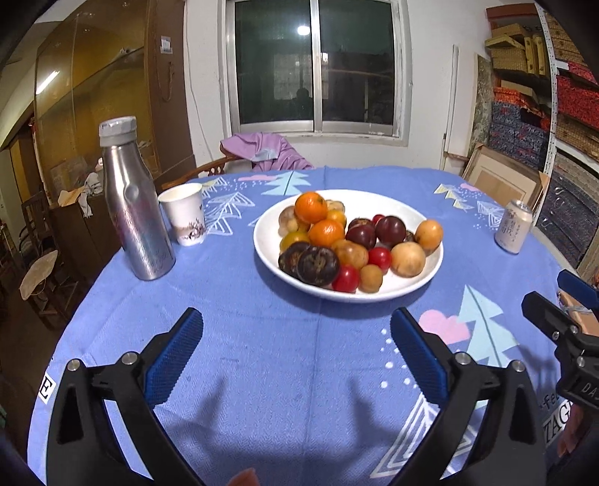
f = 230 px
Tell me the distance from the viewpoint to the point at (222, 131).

About 123.9 cm.

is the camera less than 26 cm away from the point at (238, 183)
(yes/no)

no

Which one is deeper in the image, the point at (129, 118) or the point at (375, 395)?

The point at (129, 118) lies farther out.

